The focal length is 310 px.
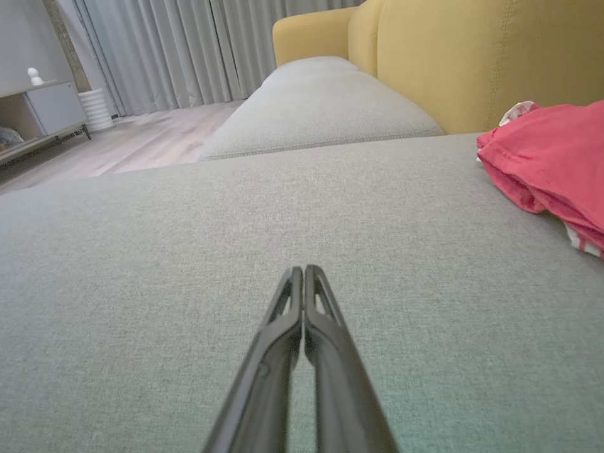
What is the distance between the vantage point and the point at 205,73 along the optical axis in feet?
11.415

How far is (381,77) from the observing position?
1.416 m

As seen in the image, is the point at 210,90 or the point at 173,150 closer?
the point at 173,150

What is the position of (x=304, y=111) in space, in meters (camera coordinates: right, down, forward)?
(0.005, -0.271, 0.759)

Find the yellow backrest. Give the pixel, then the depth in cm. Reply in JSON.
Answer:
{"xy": [494, 56], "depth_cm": 54.2}

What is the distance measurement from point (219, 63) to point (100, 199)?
3552 mm

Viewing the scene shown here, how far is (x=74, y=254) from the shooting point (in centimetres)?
28.0

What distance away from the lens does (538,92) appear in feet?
1.767

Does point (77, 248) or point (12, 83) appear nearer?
point (77, 248)

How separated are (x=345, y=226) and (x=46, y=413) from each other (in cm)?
23.2

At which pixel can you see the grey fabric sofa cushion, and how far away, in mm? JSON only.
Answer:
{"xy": [148, 263], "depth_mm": 253}

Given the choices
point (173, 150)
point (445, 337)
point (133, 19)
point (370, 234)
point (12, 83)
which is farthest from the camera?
point (133, 19)

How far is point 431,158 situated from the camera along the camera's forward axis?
363mm

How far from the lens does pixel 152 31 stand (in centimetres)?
329.0

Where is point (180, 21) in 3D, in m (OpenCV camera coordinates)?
(-1.231, -2.075, 3.246)

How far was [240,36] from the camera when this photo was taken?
3316 millimetres

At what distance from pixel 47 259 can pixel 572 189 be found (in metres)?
0.437

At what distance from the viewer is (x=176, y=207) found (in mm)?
329

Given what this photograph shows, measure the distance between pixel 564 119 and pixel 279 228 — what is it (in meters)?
0.257
